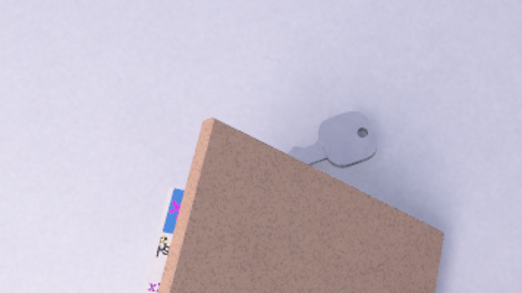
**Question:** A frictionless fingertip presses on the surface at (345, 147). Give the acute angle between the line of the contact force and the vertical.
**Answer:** 0 degrees

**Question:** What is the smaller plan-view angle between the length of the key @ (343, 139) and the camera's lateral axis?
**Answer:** 20 degrees

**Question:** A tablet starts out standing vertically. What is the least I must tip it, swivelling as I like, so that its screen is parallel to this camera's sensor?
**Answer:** 67 degrees

